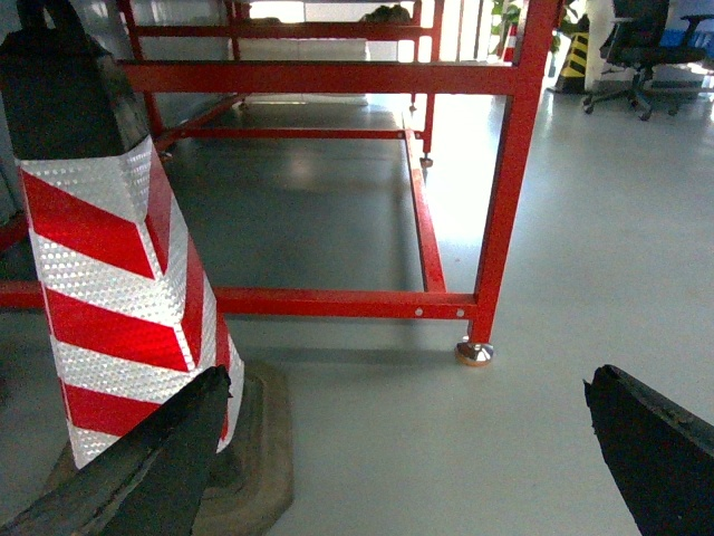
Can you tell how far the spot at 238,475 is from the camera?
Around 664 millimeters
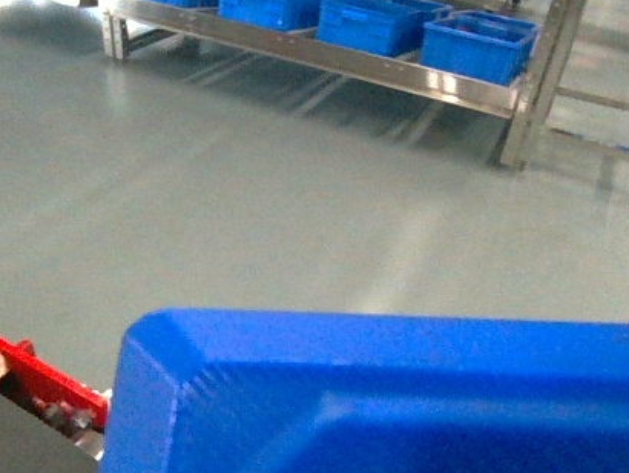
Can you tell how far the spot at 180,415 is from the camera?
Around 76 millimeters
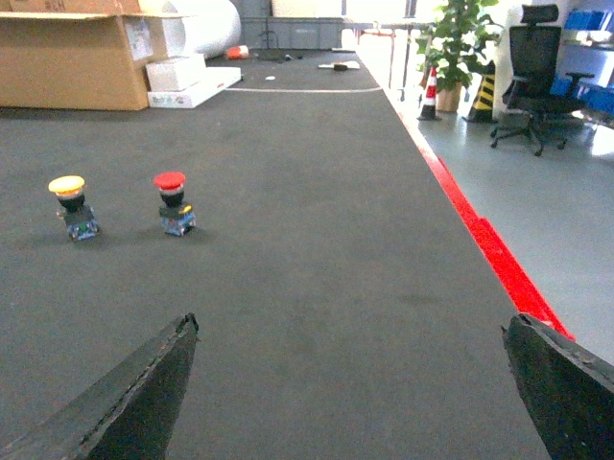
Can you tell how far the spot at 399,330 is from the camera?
Around 374 millimeters
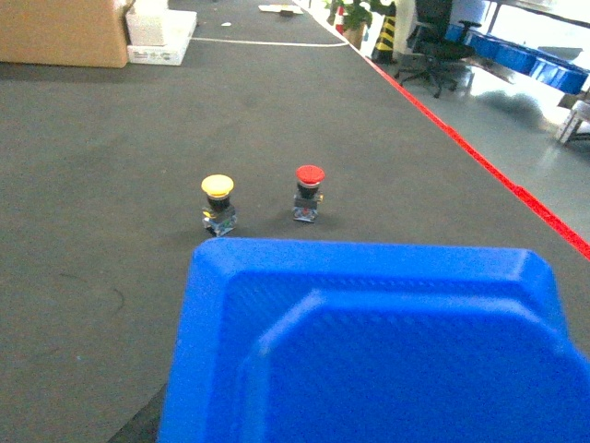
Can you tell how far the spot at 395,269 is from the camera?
Around 70 millimeters
